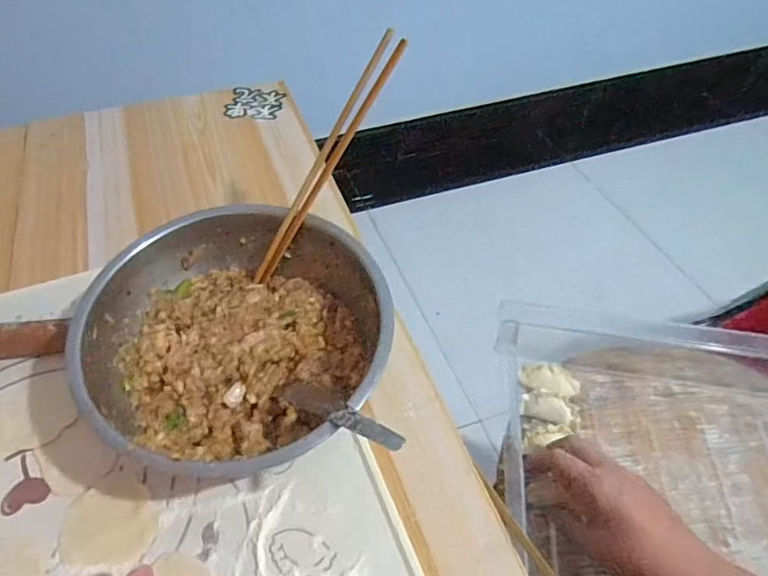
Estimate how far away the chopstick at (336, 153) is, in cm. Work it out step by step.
Opposite edges: (400, 39), (261, 284)
Real size: about 23.1 cm
Size in the image = sqrt((400 - 261)^2 + (284 - 39)^2) = 282 px
Focal length: about 530 px
Distance = focal length * real size / size in the image = 530 * 23.1 / 282 = 43.4 cm
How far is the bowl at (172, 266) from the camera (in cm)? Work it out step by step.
Opposite edges: (65, 341), (393, 341)
Real size: about 26.0 cm
Size in the image = 393 - 65 = 328 px
Distance = focal length * real size / size in the image = 530 * 26.0 / 328 = 42.0 cm
